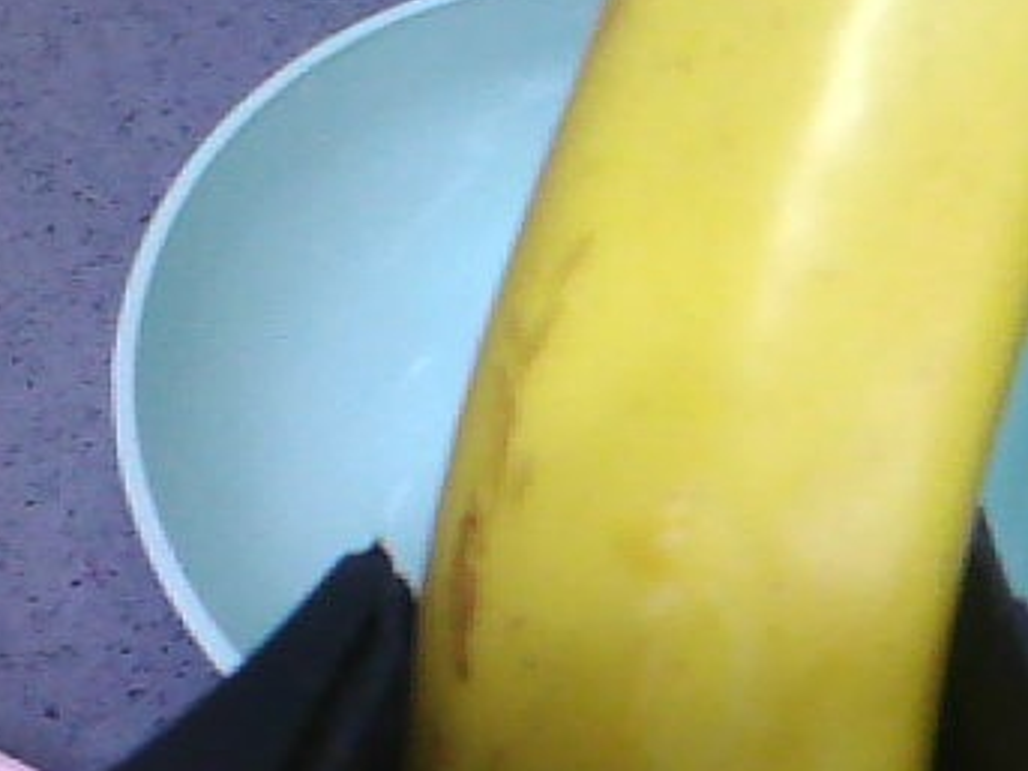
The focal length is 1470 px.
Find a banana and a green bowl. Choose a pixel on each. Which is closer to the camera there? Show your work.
Banana: at (765, 307), depth ≈ 9.7 cm
Green bowl: at (319, 262), depth ≈ 30.9 cm
Comparison: 9.7 < 30.9
Answer: banana
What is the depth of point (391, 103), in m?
0.314
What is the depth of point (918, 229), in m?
0.100
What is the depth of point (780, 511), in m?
0.096
